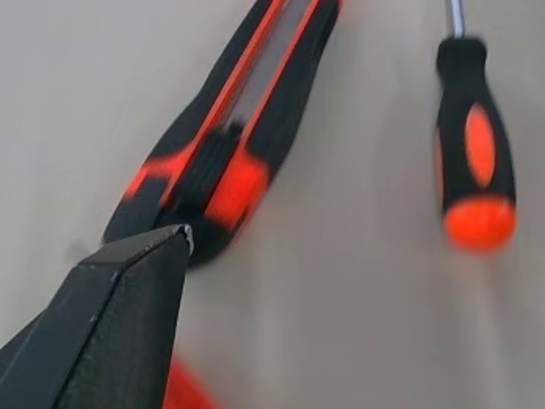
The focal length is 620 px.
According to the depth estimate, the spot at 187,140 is 8.1 inches from the camera.
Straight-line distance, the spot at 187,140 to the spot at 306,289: 2.4 inches.
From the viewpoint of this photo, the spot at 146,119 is 8.7 inches away.
